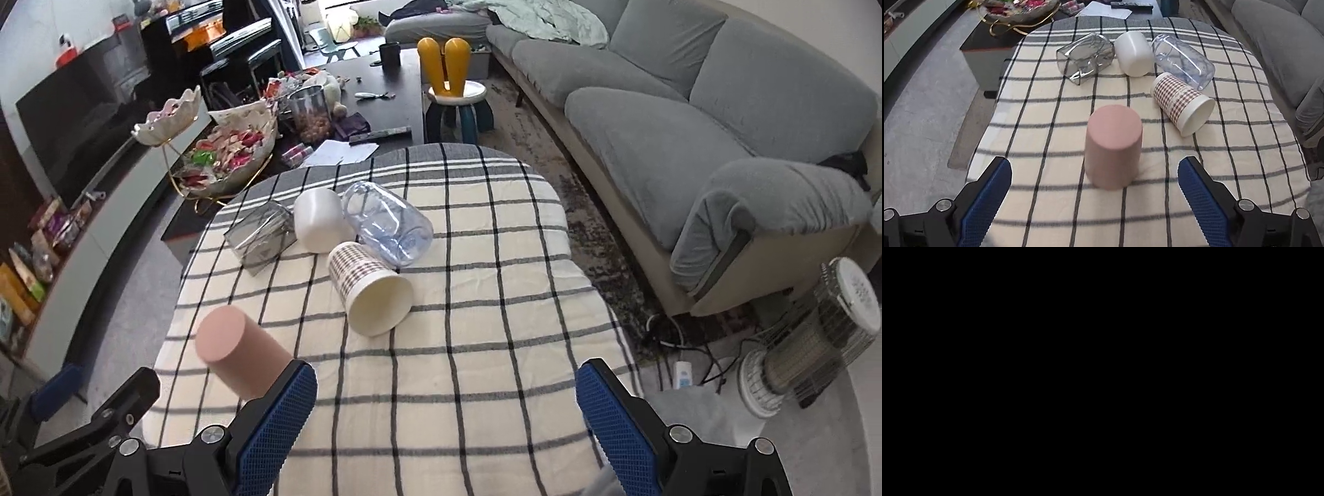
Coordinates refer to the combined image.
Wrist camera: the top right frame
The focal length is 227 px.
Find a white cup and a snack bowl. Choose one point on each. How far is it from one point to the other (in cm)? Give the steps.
White cup: at (1134, 58), depth ≈ 38.8 cm
Snack bowl: at (1024, 0), depth ≈ 66.4 cm
Difference across the image ≈ 38.9 cm
Depth difference = 66.4 - 38.8 = 27.6 cm
Distance = sqrt(difference across the image^2 + depth difference^2) = sqrt(38.9^2 + 27.6^2) = 47.7 cm
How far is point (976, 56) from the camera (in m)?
0.68
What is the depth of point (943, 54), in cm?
135.6
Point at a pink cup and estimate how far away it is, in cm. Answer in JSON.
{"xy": [1114, 146], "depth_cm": 21.8}
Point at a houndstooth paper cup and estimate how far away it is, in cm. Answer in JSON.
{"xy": [1182, 103], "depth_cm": 31.1}
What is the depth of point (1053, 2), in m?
0.65
